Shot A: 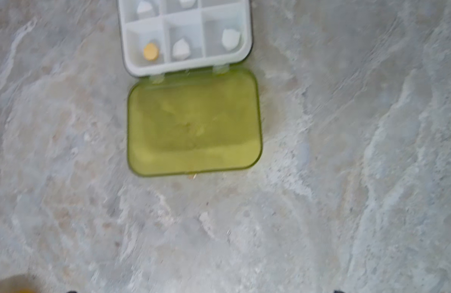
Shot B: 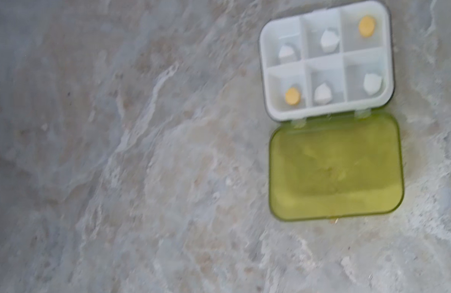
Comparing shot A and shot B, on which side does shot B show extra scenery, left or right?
Left.
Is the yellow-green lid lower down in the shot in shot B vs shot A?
Yes.
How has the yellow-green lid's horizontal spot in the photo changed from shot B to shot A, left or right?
Left.
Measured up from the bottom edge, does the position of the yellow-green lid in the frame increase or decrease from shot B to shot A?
Increase.
